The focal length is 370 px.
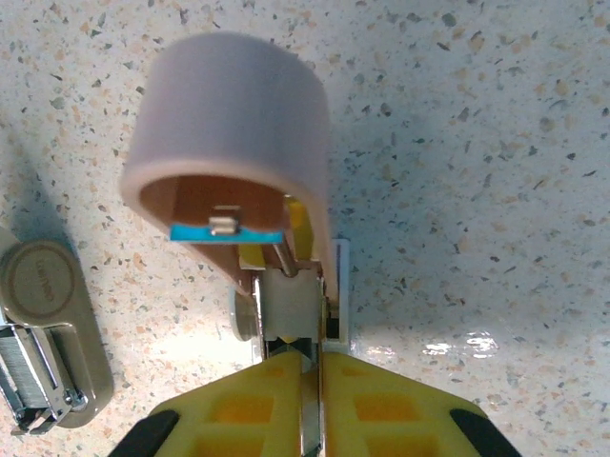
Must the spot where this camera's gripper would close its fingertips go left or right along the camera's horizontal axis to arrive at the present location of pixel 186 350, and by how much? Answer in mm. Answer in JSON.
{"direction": "left", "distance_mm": 40}

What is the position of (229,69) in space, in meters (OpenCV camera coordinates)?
(-0.010, -0.021, 0.047)

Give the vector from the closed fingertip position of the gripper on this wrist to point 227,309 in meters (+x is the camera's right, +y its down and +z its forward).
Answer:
(-0.026, -0.011, 0.021)

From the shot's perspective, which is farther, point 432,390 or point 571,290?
point 571,290

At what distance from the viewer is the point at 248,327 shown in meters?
0.103

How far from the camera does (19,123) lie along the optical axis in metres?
0.113

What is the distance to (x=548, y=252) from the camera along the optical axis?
9.5 centimetres

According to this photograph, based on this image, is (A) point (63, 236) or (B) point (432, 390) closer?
(B) point (432, 390)

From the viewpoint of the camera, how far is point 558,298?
97 millimetres

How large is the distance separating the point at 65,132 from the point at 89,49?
2.5 centimetres

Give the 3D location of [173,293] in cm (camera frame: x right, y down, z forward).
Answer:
(-4.1, 1.9, 11.6)

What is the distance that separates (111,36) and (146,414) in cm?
12.1

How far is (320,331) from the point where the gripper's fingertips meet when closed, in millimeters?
10

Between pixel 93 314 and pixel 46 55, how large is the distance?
80 mm

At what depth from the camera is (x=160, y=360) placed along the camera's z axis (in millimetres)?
123

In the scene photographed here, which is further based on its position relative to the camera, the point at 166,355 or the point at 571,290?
the point at 166,355

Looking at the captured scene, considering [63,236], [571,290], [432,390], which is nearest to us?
[432,390]

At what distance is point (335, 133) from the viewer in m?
0.098

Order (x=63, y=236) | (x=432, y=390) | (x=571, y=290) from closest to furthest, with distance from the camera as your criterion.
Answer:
(x=432, y=390) < (x=571, y=290) < (x=63, y=236)

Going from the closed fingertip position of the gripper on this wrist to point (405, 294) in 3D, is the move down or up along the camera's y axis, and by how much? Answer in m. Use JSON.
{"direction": "up", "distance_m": 0.017}

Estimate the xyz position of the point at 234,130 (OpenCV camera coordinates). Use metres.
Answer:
(-0.009, -0.012, 0.045)

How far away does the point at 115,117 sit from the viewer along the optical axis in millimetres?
107

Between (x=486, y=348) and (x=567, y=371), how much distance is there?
0.87 inches

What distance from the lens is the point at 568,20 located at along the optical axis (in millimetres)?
84

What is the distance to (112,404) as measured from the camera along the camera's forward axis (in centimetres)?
13.0
